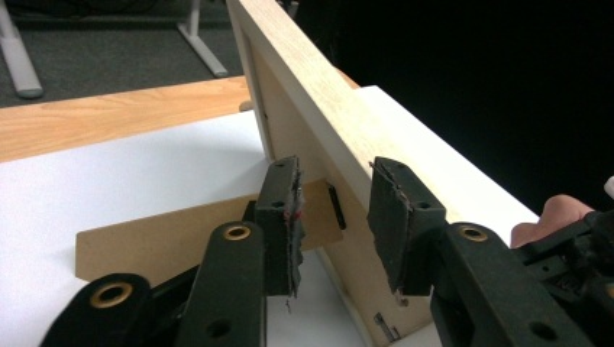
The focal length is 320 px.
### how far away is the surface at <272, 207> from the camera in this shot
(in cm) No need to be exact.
8 centimeters

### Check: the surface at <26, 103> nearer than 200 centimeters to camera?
Yes

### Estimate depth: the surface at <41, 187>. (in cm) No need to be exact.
26 centimeters

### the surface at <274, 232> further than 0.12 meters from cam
No

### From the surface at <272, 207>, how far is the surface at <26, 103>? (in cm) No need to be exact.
141 centimeters

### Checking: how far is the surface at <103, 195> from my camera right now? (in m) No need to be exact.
0.27 meters

